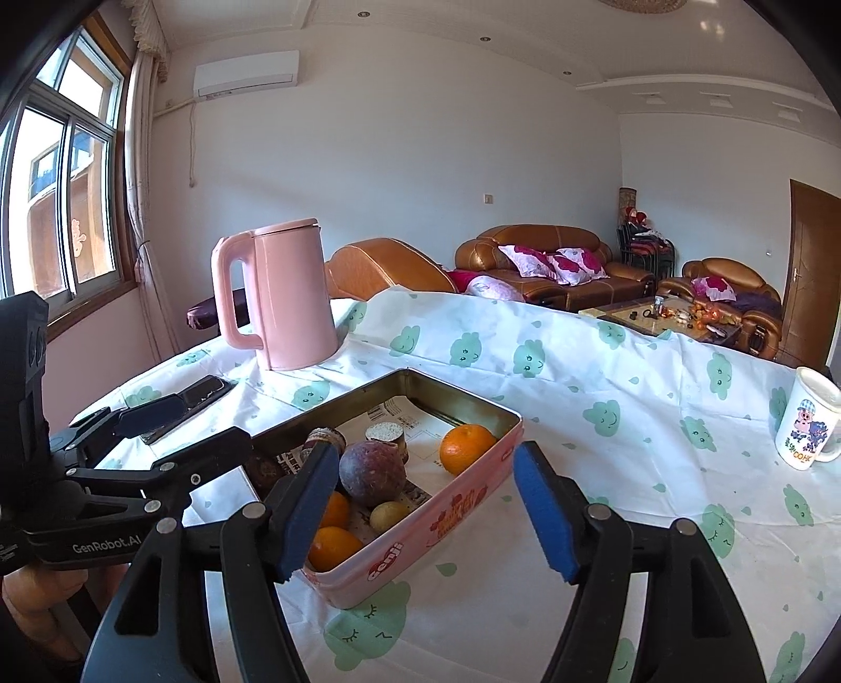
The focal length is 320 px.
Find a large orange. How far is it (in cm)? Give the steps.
Pixel: (465, 444)
Edge pixels: (441, 464), (484, 427)
Size in pixels = √((484 − 441)² + (464 − 427)²) = 57 px
Physical size ≈ 4.5 cm
Depth = focal length × physical size ÷ size in pixels = 320 × 4.5 ÷ 57 = 25.3 cm
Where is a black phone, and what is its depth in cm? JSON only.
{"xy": [211, 387], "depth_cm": 38.6}
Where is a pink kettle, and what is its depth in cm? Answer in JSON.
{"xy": [287, 300], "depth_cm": 41.9}
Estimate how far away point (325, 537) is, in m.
0.167
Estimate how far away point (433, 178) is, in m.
2.401
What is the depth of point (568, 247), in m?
2.879
